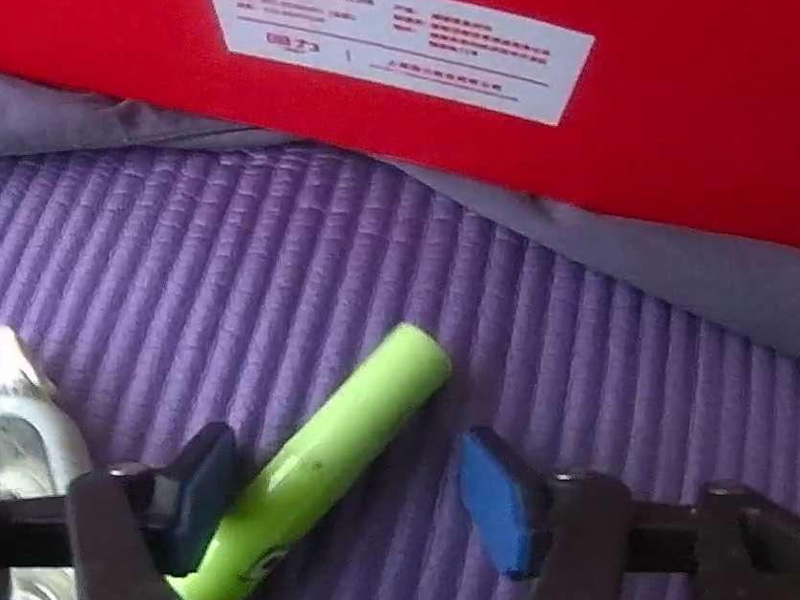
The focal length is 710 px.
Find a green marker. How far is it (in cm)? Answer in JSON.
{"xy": [317, 466], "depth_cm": 14.7}
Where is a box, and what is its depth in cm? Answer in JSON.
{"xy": [454, 5], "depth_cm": 12.6}
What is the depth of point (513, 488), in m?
0.096
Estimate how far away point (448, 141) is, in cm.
17.6
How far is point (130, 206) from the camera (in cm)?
19.7
